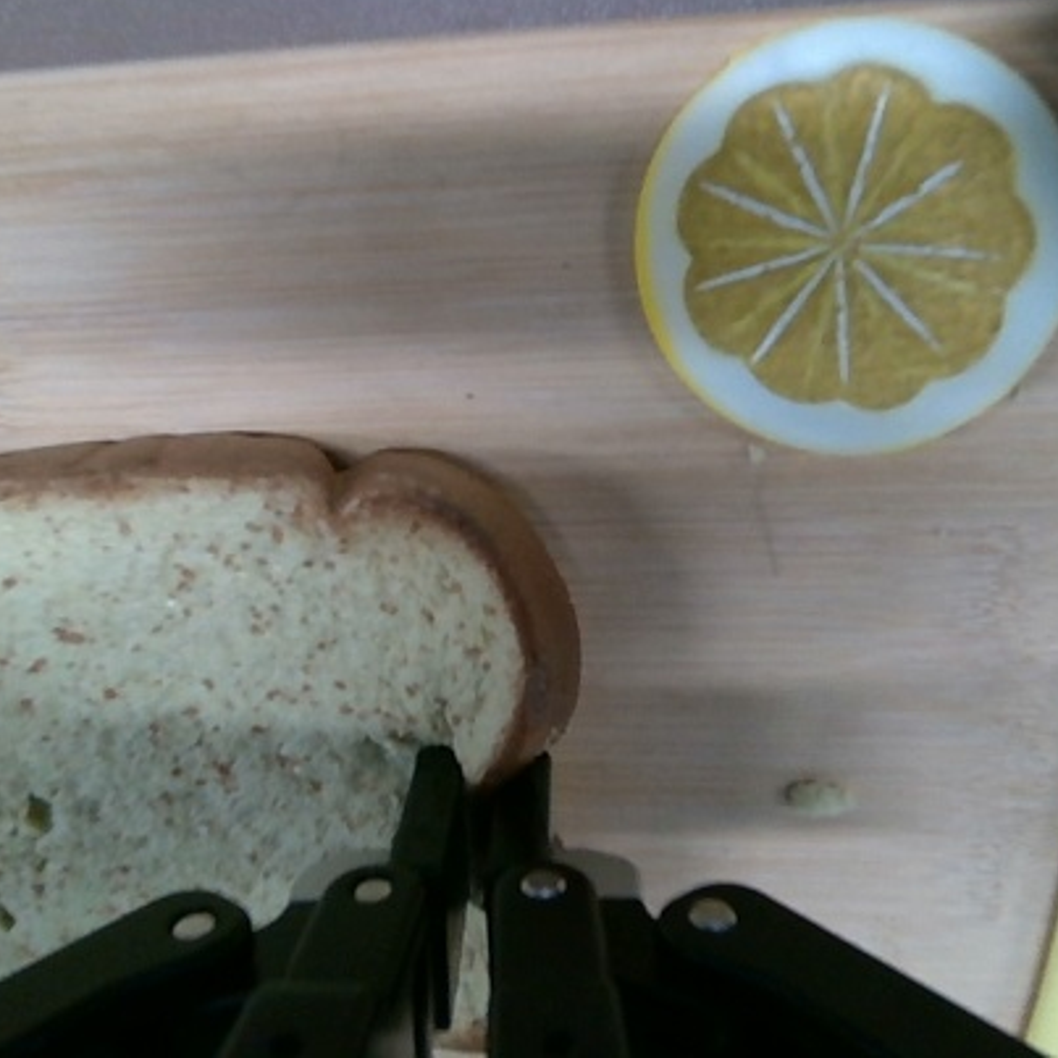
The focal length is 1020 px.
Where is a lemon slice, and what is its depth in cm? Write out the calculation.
Location: (857, 242)
Endpoints: (859, 19), (859, 452)
Size in the image = 452 − 19 = 433 px
Physical size ≈ 5.8 cm
Distance from the camera = focal length × physical size ÷ size in the image = 1020 × 5.8 ÷ 433 = 13.7 cm
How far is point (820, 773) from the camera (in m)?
0.167
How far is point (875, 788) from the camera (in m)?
0.167
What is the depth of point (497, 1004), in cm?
9.0
